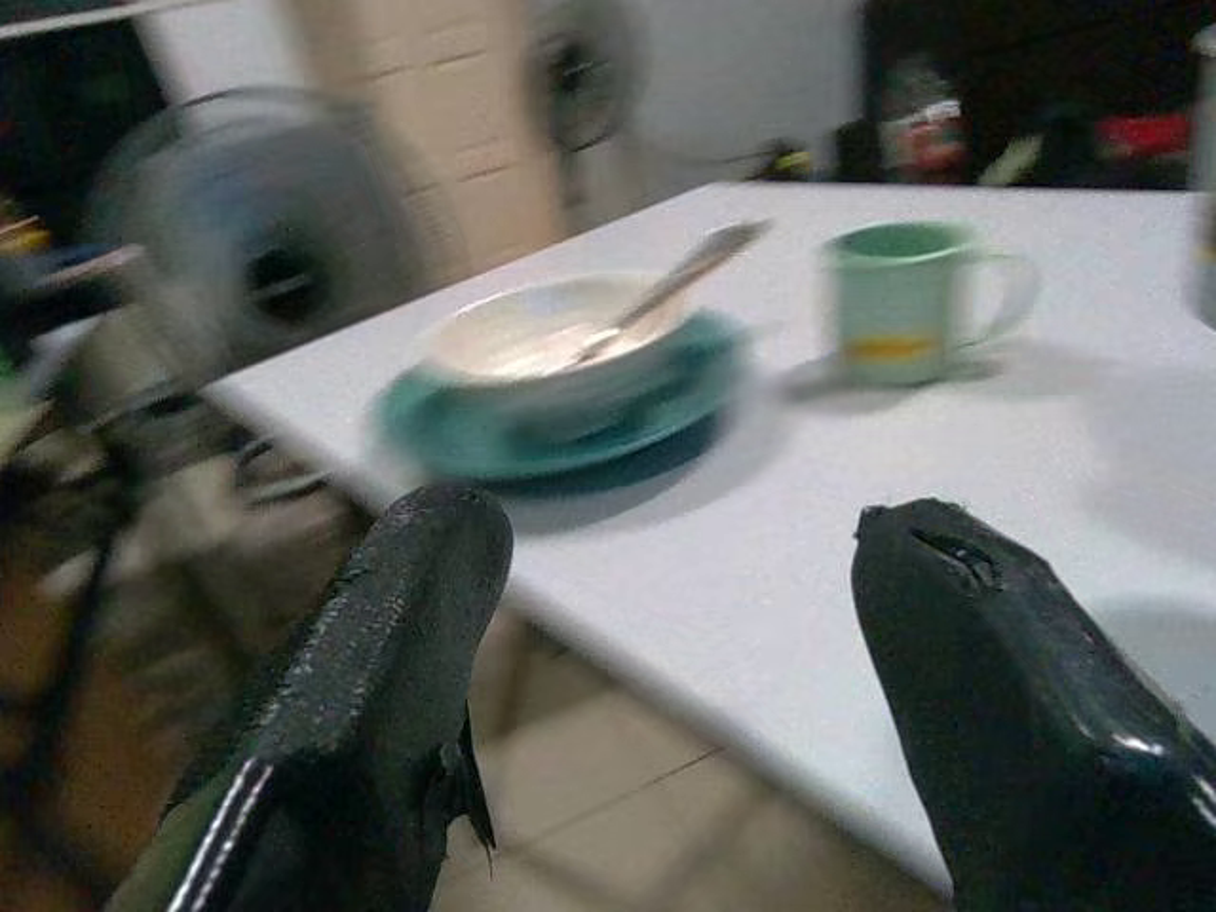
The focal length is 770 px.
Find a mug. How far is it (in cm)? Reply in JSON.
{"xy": [901, 270], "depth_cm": 40.2}
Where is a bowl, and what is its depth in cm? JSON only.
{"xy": [504, 350], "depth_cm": 44.9}
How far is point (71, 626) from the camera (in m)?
0.752
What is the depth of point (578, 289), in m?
0.481
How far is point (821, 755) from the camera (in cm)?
24.1
